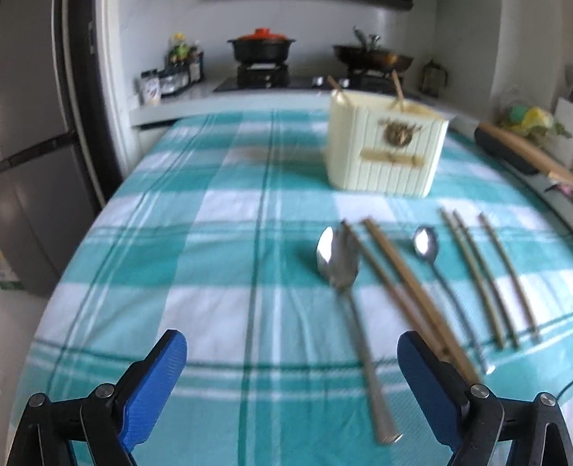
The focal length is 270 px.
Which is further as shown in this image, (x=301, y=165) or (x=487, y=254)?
(x=301, y=165)

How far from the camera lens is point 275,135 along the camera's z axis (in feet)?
1.876

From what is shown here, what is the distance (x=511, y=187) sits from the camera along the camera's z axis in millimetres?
462

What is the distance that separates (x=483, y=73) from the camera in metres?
0.755

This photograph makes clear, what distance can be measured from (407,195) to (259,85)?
2.299 ft

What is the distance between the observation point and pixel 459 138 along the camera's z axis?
2.288 ft

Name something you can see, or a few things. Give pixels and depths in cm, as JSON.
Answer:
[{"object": "teal-and-white checked tablecloth", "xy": [204, 274], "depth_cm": 25.6}, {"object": "cream ribbed plastic holder", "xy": [386, 154], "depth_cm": 34.5}, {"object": "large steel spoon", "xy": [348, 301], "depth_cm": 23.4}, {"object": "smaller steel spoon", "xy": [437, 270], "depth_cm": 26.4}]

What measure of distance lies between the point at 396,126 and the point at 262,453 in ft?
1.212

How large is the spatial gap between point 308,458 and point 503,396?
0.170 m

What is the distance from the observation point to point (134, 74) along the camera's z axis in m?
0.663

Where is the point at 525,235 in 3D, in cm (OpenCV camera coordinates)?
(39.4, -0.8, 32.6)

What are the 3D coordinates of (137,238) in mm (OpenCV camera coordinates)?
(-181, 3, 299)

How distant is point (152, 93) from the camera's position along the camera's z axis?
2.280ft

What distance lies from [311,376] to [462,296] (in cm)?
17.8

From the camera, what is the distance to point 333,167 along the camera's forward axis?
0.382 m

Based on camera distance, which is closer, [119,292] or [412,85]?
[119,292]

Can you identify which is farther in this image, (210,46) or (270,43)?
(210,46)

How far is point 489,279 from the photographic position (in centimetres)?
25.1
